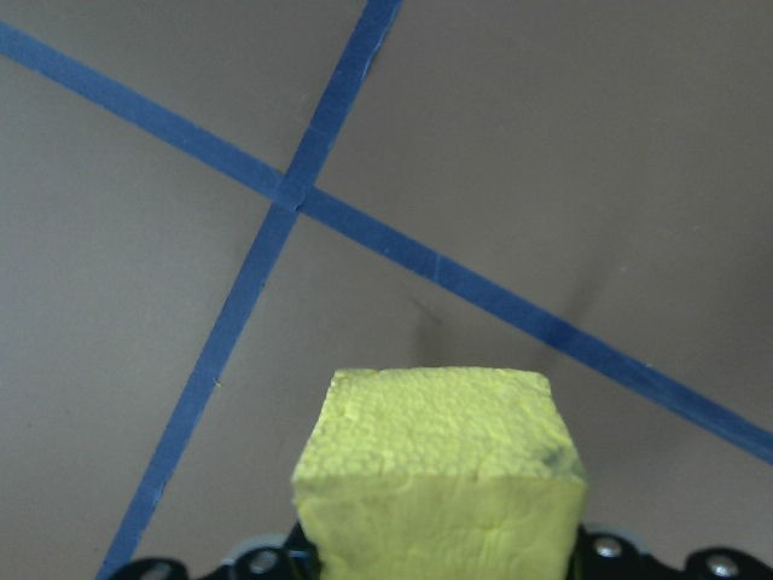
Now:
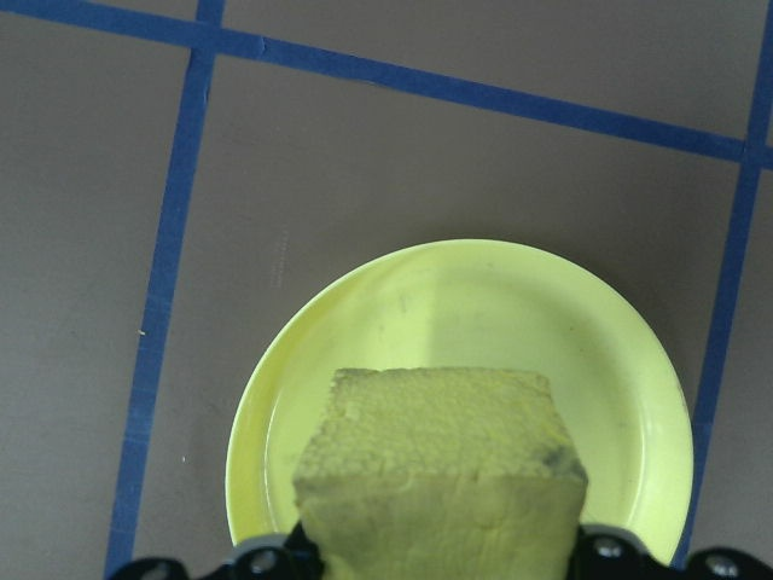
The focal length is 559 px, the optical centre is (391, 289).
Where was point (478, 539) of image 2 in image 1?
moved
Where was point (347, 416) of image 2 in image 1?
moved
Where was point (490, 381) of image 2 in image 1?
moved
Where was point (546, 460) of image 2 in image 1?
moved
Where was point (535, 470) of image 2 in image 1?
moved
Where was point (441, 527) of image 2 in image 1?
moved
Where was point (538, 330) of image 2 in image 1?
out of view
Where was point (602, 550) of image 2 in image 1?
on the gripper
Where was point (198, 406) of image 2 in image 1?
out of view
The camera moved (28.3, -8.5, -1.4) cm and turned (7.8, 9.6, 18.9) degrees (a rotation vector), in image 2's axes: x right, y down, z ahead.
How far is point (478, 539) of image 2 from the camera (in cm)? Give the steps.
Match in image 1: it moved, so can't triangulate
Depth by eye ≈ 11.3 cm
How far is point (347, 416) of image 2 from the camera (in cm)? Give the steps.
Match in image 1: it moved, so can't triangulate
Depth by eye ≈ 13.4 cm
